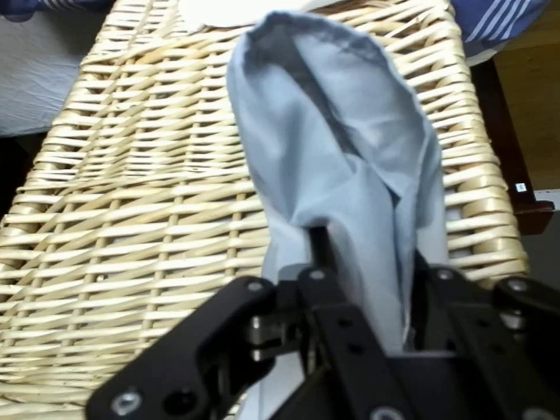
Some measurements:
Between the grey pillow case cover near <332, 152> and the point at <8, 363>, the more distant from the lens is the point at <8, 363>.
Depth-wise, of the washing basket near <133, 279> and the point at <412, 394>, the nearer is the point at <412, 394>.
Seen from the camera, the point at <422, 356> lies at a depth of 10 cm.
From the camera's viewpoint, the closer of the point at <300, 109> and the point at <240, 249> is the point at <300, 109>.
